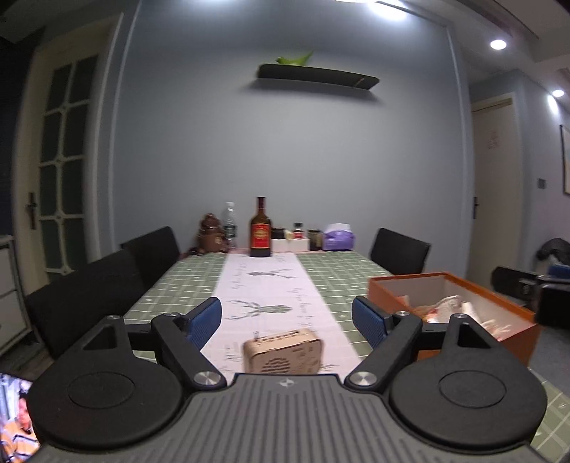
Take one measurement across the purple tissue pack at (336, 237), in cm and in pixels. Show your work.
Physical size ≈ 15.3 cm
Opposite edges: (322, 237), (354, 237)
Apparent size = 354 − 322 = 32 px
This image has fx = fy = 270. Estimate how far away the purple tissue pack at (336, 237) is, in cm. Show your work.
Depth = focal length × physical size ÷ apparent size = 270 × 15.3 ÷ 32 = 129.1 cm
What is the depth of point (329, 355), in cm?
43.1
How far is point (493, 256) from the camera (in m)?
2.089
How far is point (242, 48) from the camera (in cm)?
111.0
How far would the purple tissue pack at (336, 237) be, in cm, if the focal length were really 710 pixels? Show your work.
Depth = focal length × physical size ÷ apparent size = 710 × 15.3 ÷ 32 = 339.5 cm
